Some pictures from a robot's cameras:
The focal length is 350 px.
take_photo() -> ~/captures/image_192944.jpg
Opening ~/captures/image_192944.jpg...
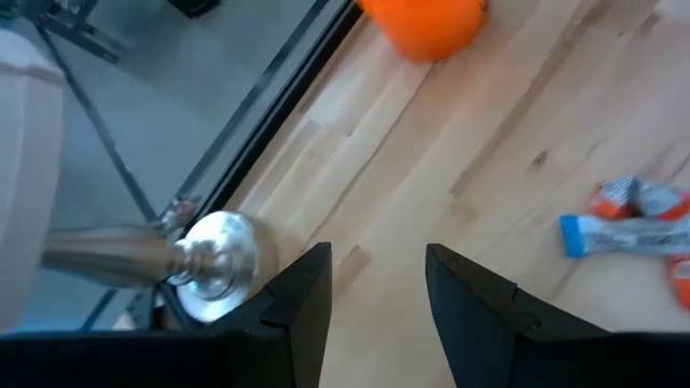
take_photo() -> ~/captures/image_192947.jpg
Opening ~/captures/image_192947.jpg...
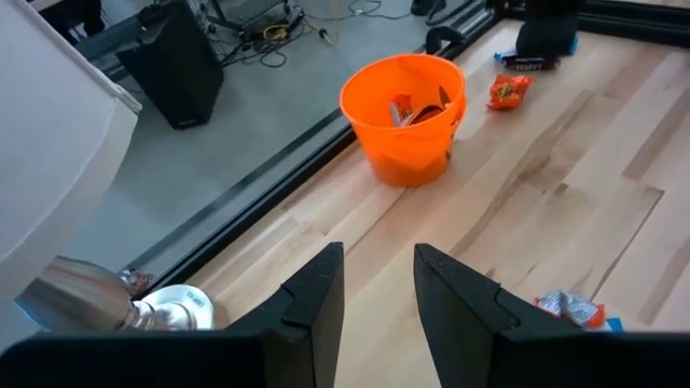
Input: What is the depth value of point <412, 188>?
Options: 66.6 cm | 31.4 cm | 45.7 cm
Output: 45.7 cm
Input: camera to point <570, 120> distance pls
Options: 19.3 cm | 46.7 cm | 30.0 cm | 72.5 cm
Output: 46.7 cm
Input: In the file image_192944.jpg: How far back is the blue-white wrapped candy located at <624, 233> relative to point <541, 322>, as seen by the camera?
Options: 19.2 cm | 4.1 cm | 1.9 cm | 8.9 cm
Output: 19.2 cm
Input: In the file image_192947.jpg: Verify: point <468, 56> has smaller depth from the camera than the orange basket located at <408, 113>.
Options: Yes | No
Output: No
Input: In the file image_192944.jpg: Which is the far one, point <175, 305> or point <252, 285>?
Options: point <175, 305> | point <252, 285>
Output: point <175, 305>
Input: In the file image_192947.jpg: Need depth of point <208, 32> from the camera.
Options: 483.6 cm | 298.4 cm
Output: 298.4 cm
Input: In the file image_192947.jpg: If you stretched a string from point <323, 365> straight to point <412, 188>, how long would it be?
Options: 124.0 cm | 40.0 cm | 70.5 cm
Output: 40.0 cm
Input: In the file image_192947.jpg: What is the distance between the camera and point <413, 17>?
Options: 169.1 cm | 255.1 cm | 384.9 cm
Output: 255.1 cm
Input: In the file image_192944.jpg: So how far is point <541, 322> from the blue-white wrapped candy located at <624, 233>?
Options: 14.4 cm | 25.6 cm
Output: 25.6 cm
